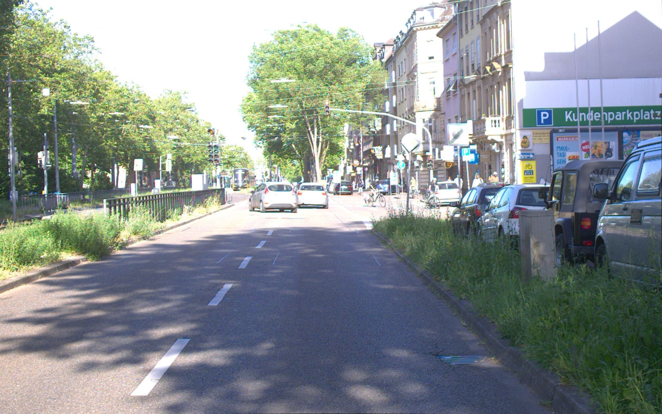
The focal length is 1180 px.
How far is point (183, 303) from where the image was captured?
14830 millimetres

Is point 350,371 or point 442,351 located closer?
point 350,371

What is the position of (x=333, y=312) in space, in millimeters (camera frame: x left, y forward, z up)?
(-55, 14058, -1294)

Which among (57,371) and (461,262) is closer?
(57,371)

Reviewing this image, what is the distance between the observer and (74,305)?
14413mm

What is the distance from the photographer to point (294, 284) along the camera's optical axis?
58.2ft

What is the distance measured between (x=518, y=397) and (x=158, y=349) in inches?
146

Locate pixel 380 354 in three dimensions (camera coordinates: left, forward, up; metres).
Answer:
(-0.48, 10.83, -1.38)

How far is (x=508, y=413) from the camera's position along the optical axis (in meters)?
8.01

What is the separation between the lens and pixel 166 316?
1354 centimetres

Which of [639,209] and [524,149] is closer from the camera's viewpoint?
[639,209]

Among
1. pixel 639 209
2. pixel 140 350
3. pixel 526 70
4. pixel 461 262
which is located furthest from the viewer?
pixel 526 70

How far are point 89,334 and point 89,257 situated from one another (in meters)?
9.95

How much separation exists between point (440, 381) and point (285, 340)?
258 centimetres

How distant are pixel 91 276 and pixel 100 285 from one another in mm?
1397

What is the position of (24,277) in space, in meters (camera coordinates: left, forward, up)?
(4.36, 16.91, -1.06)

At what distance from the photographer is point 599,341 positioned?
863cm

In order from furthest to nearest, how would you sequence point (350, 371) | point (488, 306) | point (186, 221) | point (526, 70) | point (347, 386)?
point (526, 70) → point (186, 221) → point (488, 306) → point (350, 371) → point (347, 386)

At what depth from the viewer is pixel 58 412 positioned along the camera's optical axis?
789 cm

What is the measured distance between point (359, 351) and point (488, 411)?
3012mm

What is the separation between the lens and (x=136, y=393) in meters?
8.60

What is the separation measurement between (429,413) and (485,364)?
8.77ft

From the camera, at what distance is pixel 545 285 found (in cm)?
1227
